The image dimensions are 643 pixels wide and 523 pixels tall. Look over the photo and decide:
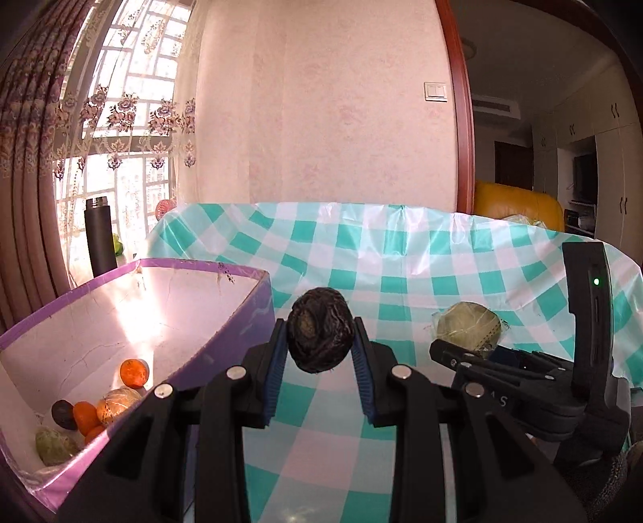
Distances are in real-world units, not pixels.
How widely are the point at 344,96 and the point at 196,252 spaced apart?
0.910m

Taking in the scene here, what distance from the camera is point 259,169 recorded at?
0.965 meters

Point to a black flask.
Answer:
[100,237]

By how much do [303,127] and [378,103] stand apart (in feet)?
1.188

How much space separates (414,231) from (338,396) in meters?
0.430

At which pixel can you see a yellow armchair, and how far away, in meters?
(518, 205), 1.112 meters

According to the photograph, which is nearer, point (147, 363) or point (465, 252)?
point (147, 363)

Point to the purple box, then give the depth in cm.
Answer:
(257, 317), 22.3 cm

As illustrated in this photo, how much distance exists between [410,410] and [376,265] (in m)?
0.514

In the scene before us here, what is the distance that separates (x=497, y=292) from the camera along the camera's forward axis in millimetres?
427

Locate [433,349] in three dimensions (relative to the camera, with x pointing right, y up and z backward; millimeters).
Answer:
(95, -71, -185)

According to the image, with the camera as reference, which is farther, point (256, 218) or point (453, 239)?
point (256, 218)

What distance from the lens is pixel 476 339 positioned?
0.544 ft

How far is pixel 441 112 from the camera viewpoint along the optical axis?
0.743m

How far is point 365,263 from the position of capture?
0.561 meters

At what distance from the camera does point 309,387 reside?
255 mm

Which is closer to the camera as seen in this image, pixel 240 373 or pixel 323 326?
pixel 240 373

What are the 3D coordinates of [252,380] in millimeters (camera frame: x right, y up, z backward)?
(-23, -38, -74)

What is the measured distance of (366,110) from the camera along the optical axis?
2.853 ft

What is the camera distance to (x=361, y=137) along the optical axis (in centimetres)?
91.8
